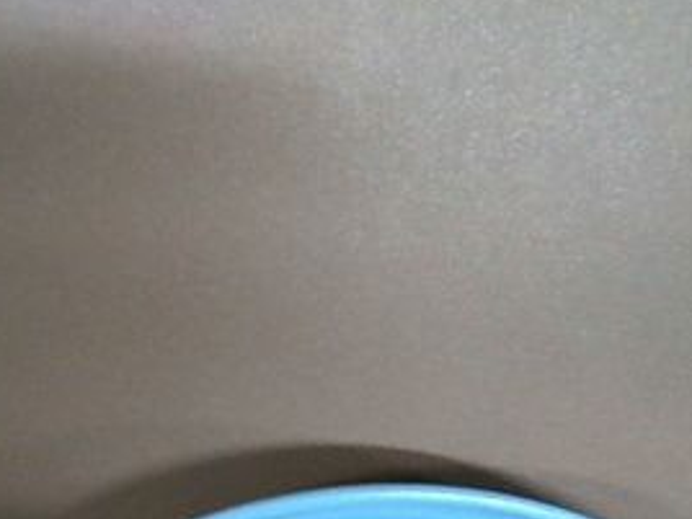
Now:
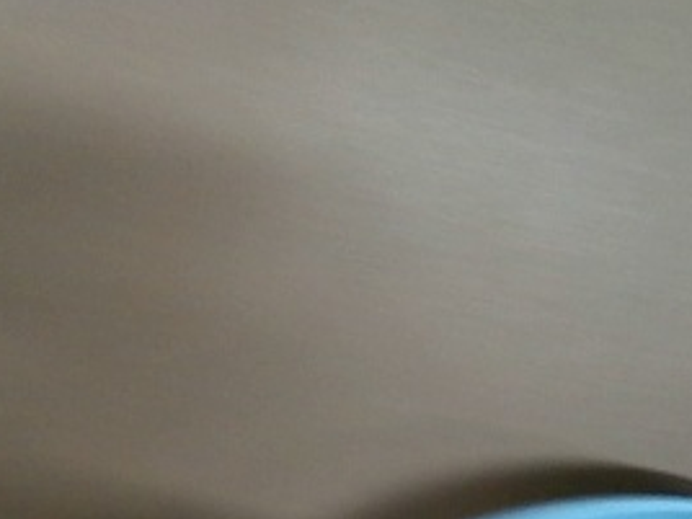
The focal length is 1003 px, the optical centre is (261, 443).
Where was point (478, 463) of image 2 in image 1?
[183, 460]
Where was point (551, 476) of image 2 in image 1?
[264, 468]
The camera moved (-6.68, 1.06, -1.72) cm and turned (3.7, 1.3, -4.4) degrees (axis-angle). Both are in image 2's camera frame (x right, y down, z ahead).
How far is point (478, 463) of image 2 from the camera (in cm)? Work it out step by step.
In image 1: (183, 460)
Lens distortion: small
Without the rotation = (183, 460) rotated by (-3.7, -1.3, 4.4) degrees = (156, 518)
Shift in x = 156 - 478 = -322 px
Pixels from centre = 156 - 261 = -105 px
Depth = (focal length * move right - pixels from centre * move ahead) / shift = (1003 * (-6.68) - (-105) * (-1.72)) / (-322) = (-6700.04 - 180.6) / (-322) = -6880.64 / (-322) = 21.4 cm
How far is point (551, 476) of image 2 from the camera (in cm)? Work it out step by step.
In image 1: (264, 468)
Lens distortion: small
Without the rotation = (264, 468) rotated by (-3.7, -1.3, 4.4) degrees = (237, 532)
Shift in x = 237 - 551 = -314 px
Pixels from centre = 237 - 261 = -24 px
Depth = (focal length * move right - pixels from centre * move ahead) / shift = (1003 * (-6.68) - (-24) * (-1.72)) / (-314) = (-6700.04 - 41.28) / (-314) = -6741.32 / (-314) = 21.5 cm
